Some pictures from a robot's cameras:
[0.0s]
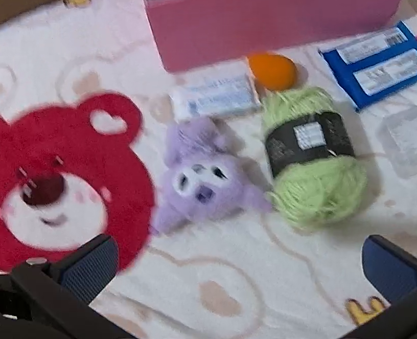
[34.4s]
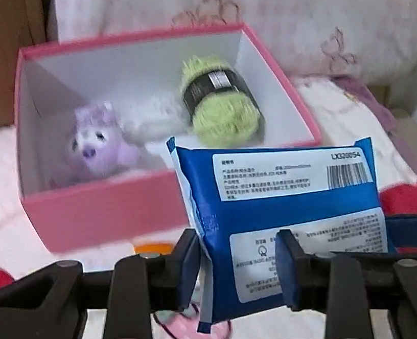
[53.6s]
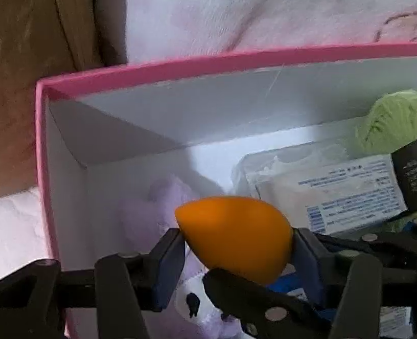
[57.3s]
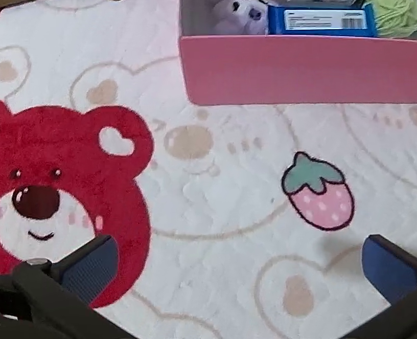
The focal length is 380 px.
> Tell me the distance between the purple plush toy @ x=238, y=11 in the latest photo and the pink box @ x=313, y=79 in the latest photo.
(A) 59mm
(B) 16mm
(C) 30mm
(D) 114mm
D
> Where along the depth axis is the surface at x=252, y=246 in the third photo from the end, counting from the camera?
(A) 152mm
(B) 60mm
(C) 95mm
A
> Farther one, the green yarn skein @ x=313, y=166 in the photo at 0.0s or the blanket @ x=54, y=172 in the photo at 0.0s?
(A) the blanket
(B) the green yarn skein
A
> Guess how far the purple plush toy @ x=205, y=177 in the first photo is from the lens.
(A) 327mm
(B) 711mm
A
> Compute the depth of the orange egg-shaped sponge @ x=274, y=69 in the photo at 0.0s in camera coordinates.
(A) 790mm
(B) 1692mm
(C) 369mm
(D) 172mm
C
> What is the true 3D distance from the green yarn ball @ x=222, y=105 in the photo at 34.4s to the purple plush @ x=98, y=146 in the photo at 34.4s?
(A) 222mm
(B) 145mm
B
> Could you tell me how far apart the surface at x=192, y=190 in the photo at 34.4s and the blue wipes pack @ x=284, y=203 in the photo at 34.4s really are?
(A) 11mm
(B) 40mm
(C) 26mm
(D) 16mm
B
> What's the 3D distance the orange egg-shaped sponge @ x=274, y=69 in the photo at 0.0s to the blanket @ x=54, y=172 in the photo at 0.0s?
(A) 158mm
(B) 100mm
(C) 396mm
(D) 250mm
D
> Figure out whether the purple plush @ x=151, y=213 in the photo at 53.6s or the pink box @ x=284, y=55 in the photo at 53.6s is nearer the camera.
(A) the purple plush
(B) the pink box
B
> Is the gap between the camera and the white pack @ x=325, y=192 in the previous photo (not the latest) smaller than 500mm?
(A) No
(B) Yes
B
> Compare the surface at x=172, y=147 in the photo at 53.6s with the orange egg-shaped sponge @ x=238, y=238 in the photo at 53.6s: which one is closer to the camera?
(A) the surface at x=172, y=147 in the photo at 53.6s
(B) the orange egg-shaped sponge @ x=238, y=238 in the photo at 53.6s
B
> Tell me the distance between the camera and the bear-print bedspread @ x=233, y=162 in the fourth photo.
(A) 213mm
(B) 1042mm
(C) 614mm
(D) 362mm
D
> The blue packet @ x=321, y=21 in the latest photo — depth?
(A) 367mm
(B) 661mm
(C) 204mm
A
